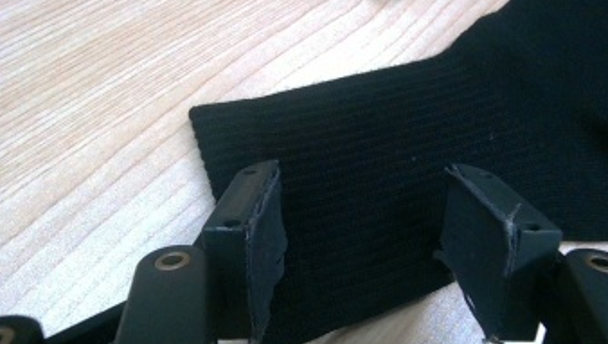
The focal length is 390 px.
What is the depth value of point (90, 256), in millimetres? -> Its depth is about 114 millimetres.
Which of the cuff located at (351, 209) and point (225, 256) is the camera farther from? -> The cuff located at (351, 209), by depth.
Give me the depth of point (105, 299). Give it in millimetres. -> It's about 108 millimetres away.
Does point (259, 143) or point (535, 308) sit farther from the camera? -> Point (259, 143), it's more distant.
